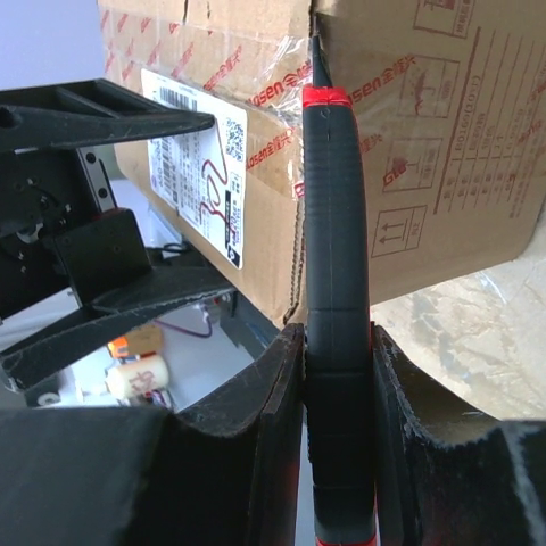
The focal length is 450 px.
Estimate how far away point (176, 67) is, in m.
0.22
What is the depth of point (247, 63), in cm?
17.0
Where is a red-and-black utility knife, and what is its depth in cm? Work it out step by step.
Location: (338, 369)
Edges: (307, 290), (367, 289)
Size in the image = √((367 - 307)² + (290 - 289)²) = 60 px
True size ≈ 1.5 cm
Depth = focal length · true size / size in the image = 450 · 1.5 / 60 = 11.2 cm
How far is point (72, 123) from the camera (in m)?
0.19
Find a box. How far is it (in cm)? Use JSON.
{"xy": [464, 88], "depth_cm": 18.6}
